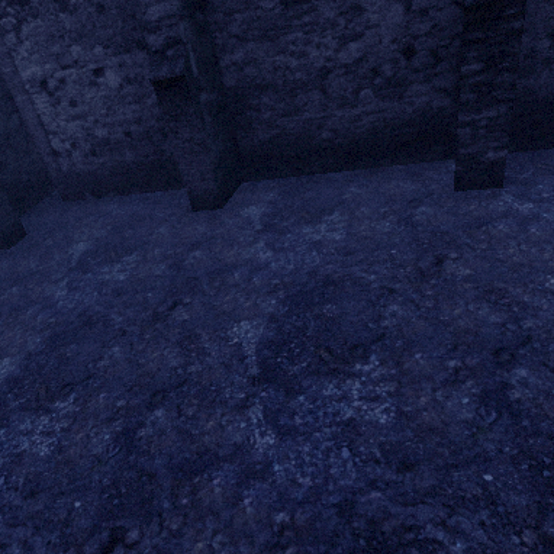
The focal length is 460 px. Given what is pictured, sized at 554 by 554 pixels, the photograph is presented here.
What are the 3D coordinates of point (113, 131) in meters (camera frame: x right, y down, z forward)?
(-3.37, -2.92, 9.56)

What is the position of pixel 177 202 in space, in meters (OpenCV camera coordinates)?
(-2.02, -1.44, 9.33)

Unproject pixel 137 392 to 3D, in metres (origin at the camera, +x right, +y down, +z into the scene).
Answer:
(-1.54, 1.27, 4.82)

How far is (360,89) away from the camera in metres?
8.06

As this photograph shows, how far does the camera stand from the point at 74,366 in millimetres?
5402

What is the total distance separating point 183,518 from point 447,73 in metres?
7.14

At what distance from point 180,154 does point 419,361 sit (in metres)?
5.51

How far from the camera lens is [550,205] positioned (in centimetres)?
652

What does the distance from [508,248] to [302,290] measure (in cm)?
236

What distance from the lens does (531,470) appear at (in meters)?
3.46

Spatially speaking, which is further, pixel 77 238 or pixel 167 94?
pixel 77 238

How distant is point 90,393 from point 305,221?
4.19m

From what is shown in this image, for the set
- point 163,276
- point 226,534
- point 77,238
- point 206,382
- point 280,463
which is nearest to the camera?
point 226,534

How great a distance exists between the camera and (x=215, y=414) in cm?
437

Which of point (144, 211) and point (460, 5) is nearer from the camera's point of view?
point (460, 5)

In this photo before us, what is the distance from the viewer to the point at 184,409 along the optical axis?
448 centimetres

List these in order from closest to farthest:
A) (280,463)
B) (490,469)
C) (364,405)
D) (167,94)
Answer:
(490,469), (280,463), (364,405), (167,94)

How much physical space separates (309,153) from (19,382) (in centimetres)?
617

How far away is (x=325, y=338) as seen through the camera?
5.06 metres

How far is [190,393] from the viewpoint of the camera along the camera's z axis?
466 cm

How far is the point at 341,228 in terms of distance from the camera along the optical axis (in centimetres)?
708

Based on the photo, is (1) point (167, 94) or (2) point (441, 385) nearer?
(2) point (441, 385)

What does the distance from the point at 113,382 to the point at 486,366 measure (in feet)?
12.4
